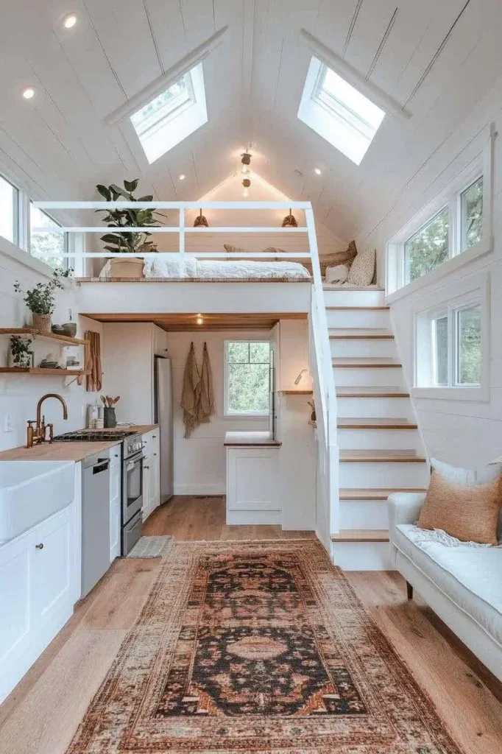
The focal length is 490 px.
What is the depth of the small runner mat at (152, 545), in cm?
401.6
